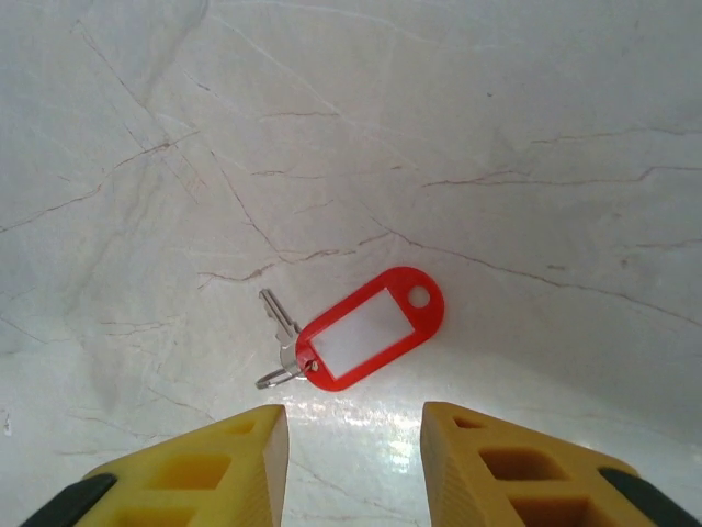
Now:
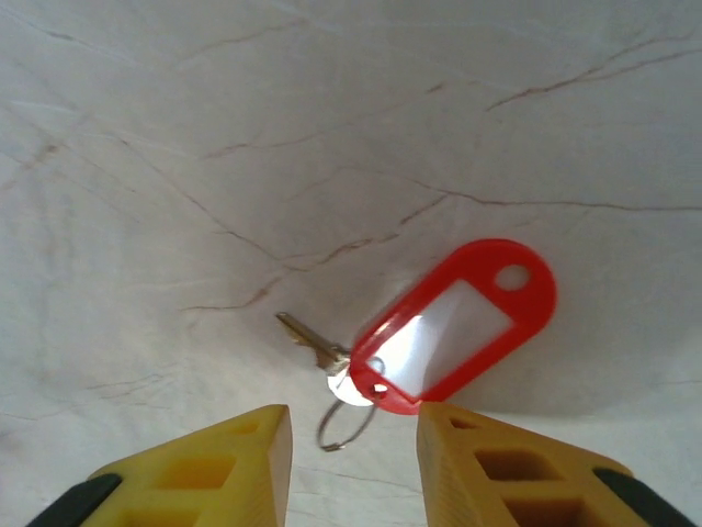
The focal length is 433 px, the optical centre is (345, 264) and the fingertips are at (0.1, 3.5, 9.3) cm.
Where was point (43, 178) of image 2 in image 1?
[151, 161]
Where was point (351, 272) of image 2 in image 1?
[319, 271]
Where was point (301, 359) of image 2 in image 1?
[266, 330]
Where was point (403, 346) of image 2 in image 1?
[337, 333]
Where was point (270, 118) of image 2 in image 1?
[301, 160]
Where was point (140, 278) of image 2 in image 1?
[181, 243]
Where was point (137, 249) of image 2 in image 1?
[188, 222]
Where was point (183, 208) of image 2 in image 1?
[230, 201]
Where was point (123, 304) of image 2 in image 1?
[160, 259]
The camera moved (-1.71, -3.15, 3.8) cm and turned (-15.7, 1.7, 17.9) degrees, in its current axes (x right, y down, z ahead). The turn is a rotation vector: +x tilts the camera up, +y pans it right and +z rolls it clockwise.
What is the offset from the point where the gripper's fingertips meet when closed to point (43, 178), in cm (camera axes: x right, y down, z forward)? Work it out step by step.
Match in image 1: (151, 161)
Lens distortion: small
Corrected for the turn = (151, 161) rotated by (15.7, -1.7, -17.9) degrees = (73, 100)
Parallax in y = 100 − 178 = -78 px
Pixels from centre = 100 − 264 = -164 px
Depth = (focal length × move down − pixels from centre × move ahead) ÷ parallax = (433 × (-3.15) − (-164) × 3.8) ÷ (-78) = (-1363.95 − (-623.2)) ÷ (-78) = -740.75 ÷ (-78) = 9.5 cm
Right of the camera = (x − centre x) × depth ÷ focal length = (43 − 345) × 9.5 ÷ 433 = -6.6 cm
Down from the camera = (y − centre y) × depth ÷ focal length = (178 − 264) × 9.5 ÷ 433 = -1.9 cm
Offset = (right, down, depth) − fingertips = (-6.6, -1.9, 9.5) − (0.1, 3.5, 9.3) = (-6.7, -5.4, 0.2) cm
Between the fingers? no
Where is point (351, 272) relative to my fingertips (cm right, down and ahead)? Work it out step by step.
Match in image 1: (319, 271)
Lens distortion: small
Corrected for the turn = (319, 271) rotated by (15.7, -1.7, -17.9) degrees = (290, 162)
Parallax in y = 162 − 272 = -110 px
Pixels from centre = 162 − 264 = -102 px
Depth = (focal length × move down − pixels from centre × move ahead) ÷ parallax = (433 × (-3.15) − (-102) × 3.8) ÷ (-110) = (-1363.95 − (-387.6)) ÷ (-110) = -976.35 ÷ (-110) = 8.9 cm
Right of the camera = (x − centre x) × depth ÷ focal length = (351 − 345) × 8.9 ÷ 433 = 0.1 cm
Down from the camera = (y − centre y) × depth ÷ focal length = (272 − 264) × 8.9 ÷ 433 = 0.2 cm
Offset = (right, down, depth) − fingertips = (0.1, 0.2, 8.9) − (0.1, 3.5, 9.3) = (0.0, -3.3, -0.4) cm
Between the fingers? no
